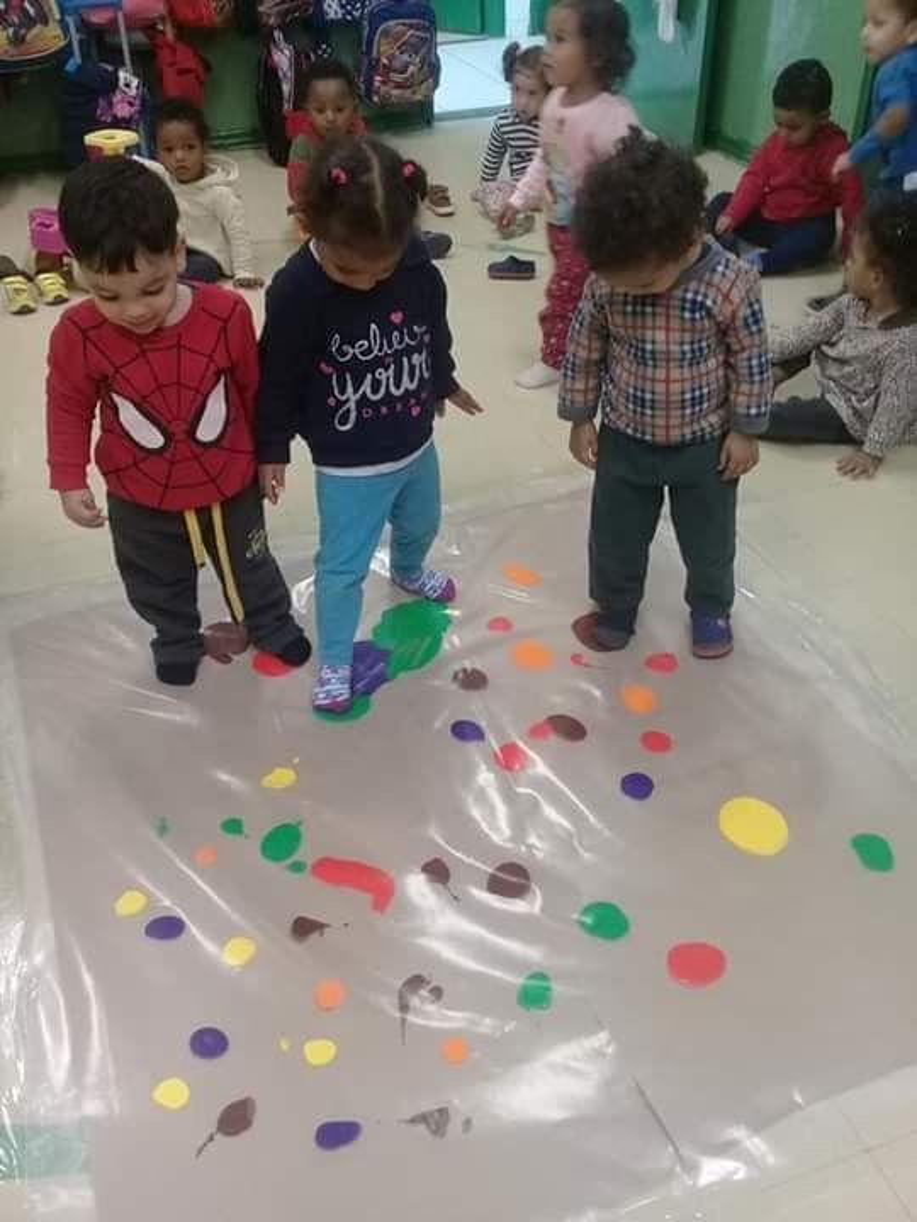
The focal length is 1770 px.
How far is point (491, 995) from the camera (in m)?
2.421
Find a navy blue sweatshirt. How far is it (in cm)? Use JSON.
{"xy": [354, 364], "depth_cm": 260.1}
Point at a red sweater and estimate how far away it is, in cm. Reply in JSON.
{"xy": [157, 403], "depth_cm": 258.5}
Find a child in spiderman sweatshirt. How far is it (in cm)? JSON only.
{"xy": [160, 418], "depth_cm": 260.1}
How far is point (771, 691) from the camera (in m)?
2.867
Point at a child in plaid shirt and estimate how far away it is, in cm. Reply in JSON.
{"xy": [661, 387], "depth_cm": 265.4}
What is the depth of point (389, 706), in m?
2.866
